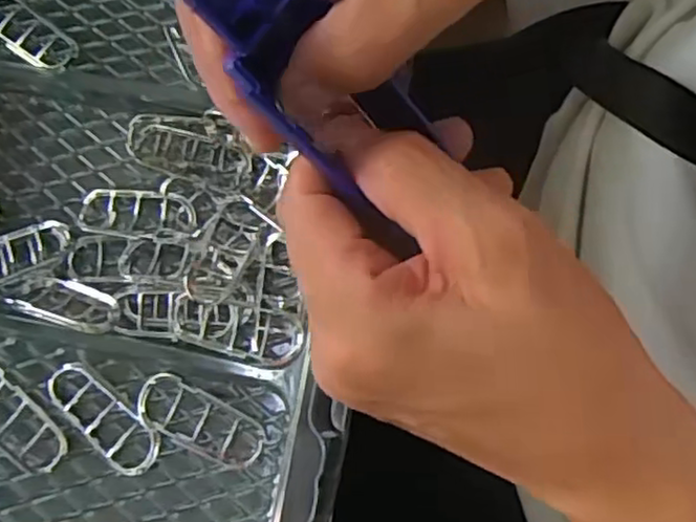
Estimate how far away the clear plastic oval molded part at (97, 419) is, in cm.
28.3
